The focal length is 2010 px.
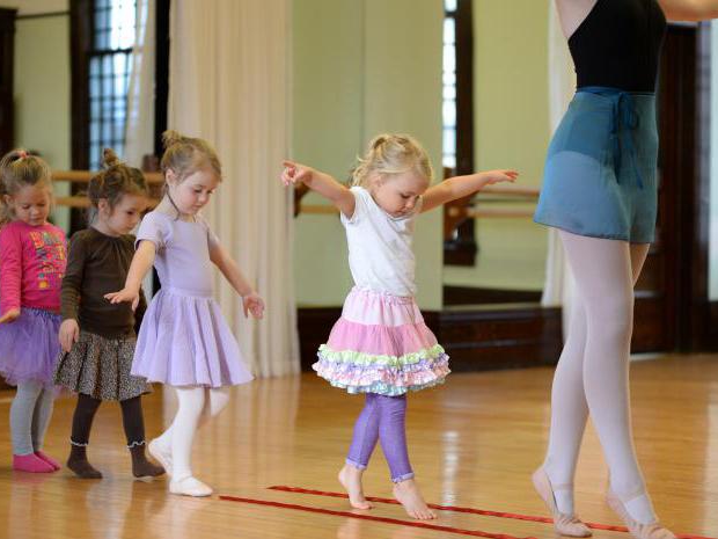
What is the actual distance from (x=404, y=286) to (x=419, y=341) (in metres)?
0.14

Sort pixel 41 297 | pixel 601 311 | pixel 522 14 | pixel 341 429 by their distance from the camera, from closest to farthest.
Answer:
pixel 601 311
pixel 41 297
pixel 341 429
pixel 522 14

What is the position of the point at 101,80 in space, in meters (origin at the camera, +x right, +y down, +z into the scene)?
(-1.94, -1.42, 15.19)

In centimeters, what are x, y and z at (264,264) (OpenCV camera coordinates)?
(-45, -2, 957)

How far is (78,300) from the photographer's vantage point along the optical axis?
17.3 ft

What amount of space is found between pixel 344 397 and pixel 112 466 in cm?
280

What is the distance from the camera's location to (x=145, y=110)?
360 inches

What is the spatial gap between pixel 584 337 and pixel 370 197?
0.84m

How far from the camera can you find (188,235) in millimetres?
5038

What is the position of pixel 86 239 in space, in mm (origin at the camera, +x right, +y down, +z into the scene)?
(-723, -80, 5338)

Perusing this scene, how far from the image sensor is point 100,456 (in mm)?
5774

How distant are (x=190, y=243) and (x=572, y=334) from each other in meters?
1.33

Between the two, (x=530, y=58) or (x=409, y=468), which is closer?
(x=409, y=468)

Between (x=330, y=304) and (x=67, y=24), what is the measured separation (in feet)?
18.3

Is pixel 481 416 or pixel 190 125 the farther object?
pixel 190 125

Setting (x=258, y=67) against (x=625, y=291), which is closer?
(x=625, y=291)

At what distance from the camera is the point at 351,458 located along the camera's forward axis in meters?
4.60

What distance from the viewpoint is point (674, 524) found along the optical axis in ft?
14.0

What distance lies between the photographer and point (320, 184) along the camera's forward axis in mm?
4335

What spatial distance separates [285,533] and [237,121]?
5.40 meters

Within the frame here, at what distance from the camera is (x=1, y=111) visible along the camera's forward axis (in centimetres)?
1527

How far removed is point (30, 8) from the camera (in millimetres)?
15533

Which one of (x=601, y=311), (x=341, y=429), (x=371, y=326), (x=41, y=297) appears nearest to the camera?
(x=601, y=311)
